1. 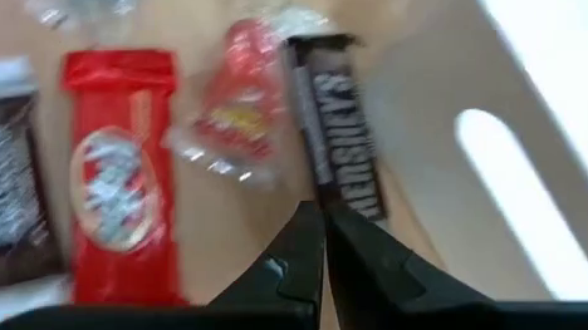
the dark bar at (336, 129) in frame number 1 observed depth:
148 millimetres
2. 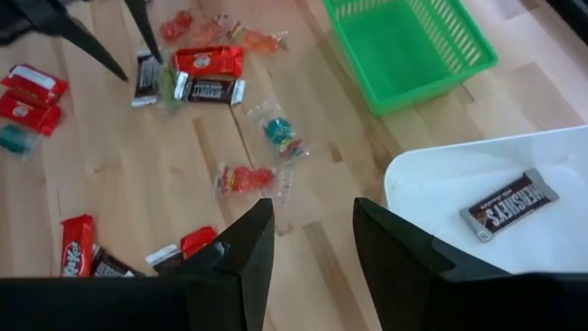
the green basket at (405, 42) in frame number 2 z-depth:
329 millimetres
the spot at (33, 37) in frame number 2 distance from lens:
405 millimetres
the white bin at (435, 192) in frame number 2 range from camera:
278 millimetres
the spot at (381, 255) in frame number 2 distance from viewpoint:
83 millimetres
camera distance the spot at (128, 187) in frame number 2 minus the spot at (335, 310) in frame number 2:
58 millimetres
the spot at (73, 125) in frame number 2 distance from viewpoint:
355 millimetres
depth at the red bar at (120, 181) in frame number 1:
126 millimetres
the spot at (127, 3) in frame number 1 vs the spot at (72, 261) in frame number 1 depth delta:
24 millimetres
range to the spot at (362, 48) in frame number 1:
167 millimetres
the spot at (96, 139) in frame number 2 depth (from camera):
345 millimetres
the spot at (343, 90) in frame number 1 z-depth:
152 millimetres
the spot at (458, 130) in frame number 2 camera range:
297 millimetres
